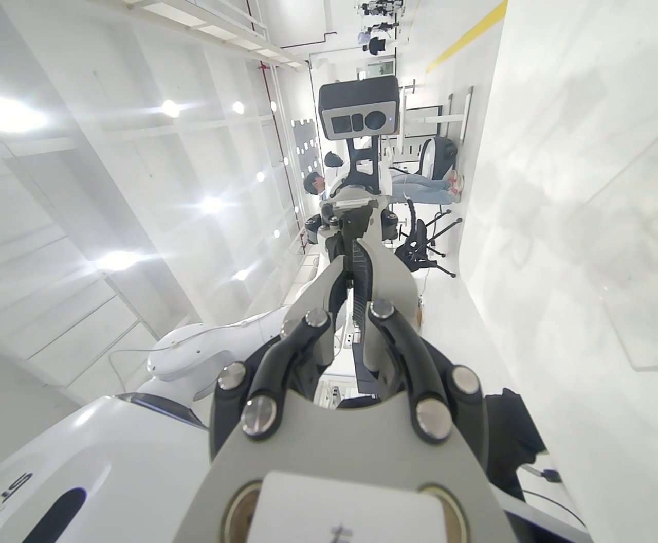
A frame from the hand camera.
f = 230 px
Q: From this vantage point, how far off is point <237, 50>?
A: 204.7 in.
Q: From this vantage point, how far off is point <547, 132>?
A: 9.0 in.
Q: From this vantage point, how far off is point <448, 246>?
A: 108.9 in.
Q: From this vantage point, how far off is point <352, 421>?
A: 2.3 in.
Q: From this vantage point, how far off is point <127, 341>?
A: 156.0 in.
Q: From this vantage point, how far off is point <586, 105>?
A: 7.3 in.
